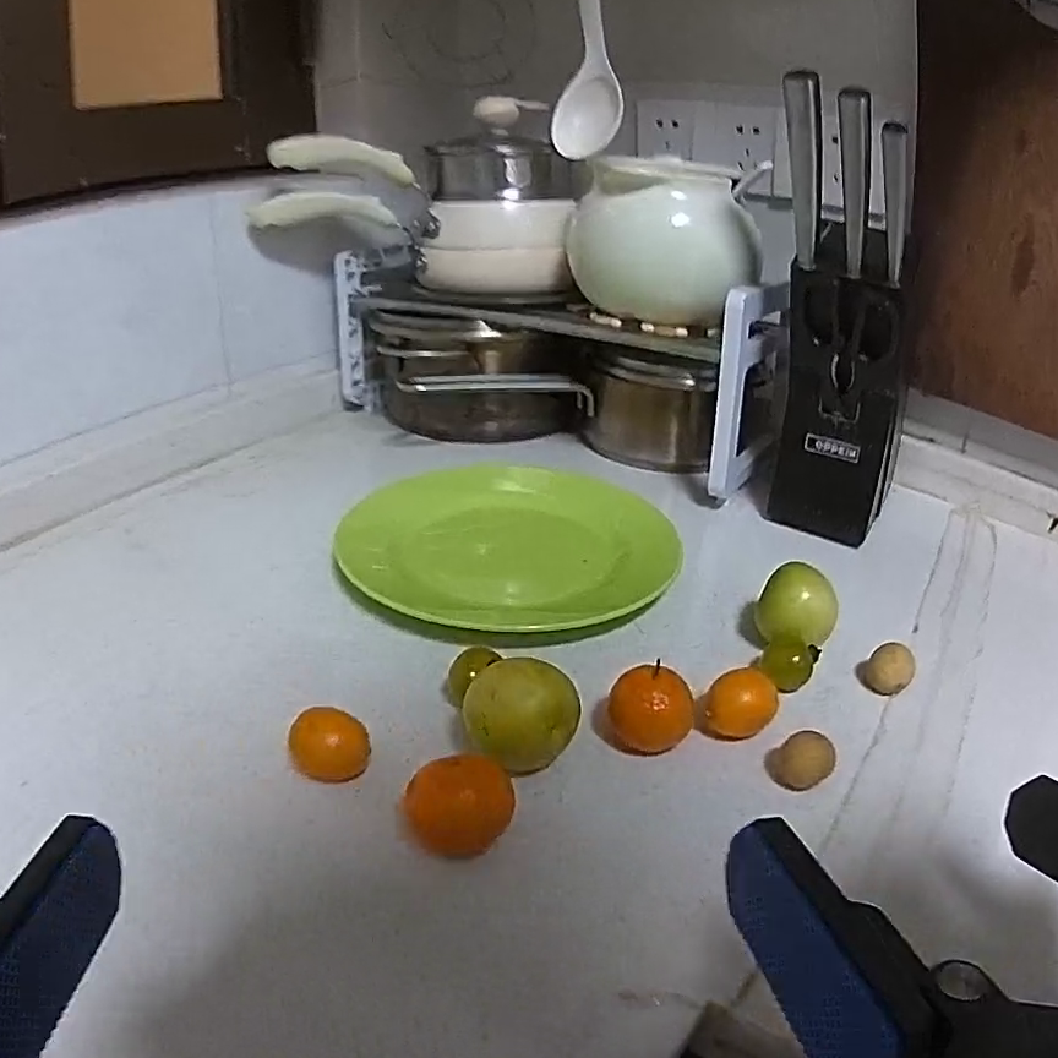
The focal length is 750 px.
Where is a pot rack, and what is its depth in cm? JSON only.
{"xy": [736, 391], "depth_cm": 48.5}
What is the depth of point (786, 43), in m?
0.473
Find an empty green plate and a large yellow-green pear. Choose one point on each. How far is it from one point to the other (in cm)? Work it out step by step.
Empty green plate: at (508, 547), depth ≈ 49.6 cm
Large yellow-green pear: at (521, 713), depth ≈ 30.5 cm
Offset across the image ≈ 8.5 cm
Depth offset = 49.6 - 30.5 = 19.1 cm
Straight-line distance = √(offset across the image² + depth offset²) = √(8.5² + 19.1²) = 20.9 cm
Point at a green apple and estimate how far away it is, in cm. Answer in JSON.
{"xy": [796, 603], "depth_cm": 36.7}
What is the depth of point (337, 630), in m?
0.427
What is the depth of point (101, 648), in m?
0.416
